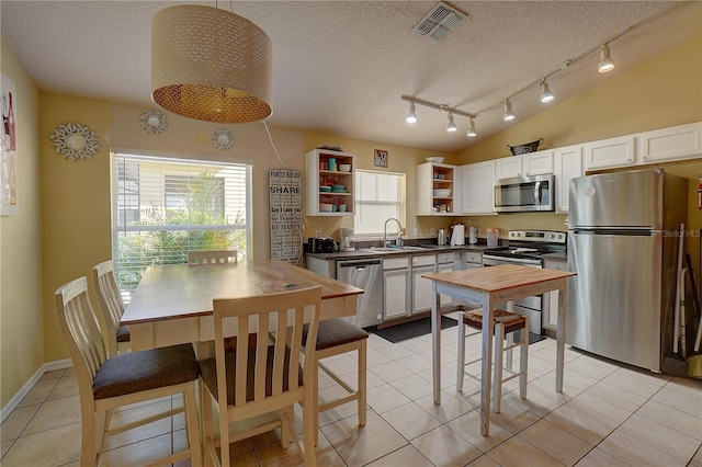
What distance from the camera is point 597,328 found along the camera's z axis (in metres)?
2.91

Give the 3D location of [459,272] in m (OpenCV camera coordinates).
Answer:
(0.79, 0.29, 2.36)

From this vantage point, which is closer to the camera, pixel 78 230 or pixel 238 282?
pixel 238 282

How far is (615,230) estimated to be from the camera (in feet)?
9.17

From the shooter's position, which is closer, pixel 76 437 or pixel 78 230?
pixel 76 437

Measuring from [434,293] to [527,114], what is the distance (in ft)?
10.4

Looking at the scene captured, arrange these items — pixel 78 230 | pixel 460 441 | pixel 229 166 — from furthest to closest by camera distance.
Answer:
pixel 229 166
pixel 78 230
pixel 460 441

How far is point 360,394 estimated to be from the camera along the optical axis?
196cm

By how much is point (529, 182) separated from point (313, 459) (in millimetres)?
3696

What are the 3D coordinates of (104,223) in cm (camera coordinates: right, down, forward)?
(-220, -9, 287)

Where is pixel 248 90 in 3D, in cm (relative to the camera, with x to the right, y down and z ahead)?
(-43, -60, 135)

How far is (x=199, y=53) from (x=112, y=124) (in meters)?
2.26

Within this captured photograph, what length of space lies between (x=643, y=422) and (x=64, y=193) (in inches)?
180

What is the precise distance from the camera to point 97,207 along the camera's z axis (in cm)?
283

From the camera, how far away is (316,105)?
10.8 ft

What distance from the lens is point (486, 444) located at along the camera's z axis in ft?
5.96

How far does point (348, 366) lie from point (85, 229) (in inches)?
102

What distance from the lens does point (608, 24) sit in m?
2.56

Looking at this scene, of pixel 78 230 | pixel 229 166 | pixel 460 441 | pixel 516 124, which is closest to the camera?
pixel 460 441

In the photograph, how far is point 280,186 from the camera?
364 cm

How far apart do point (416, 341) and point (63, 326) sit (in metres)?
2.89

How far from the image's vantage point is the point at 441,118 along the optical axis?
3.93 m

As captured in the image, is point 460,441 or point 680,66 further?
point 680,66
